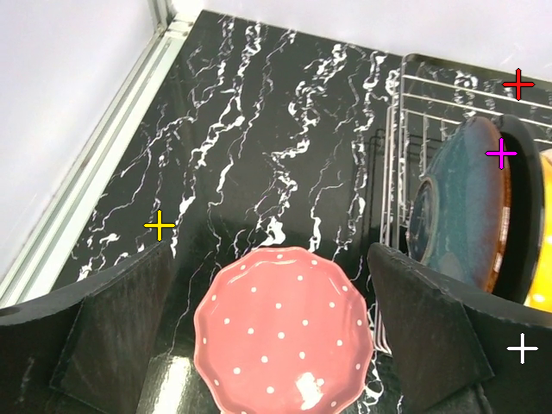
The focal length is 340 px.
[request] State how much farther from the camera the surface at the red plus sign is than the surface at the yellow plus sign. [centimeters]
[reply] 18.7 cm
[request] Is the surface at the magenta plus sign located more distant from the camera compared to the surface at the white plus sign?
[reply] yes
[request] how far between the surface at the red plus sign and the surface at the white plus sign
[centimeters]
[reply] 73.9 cm
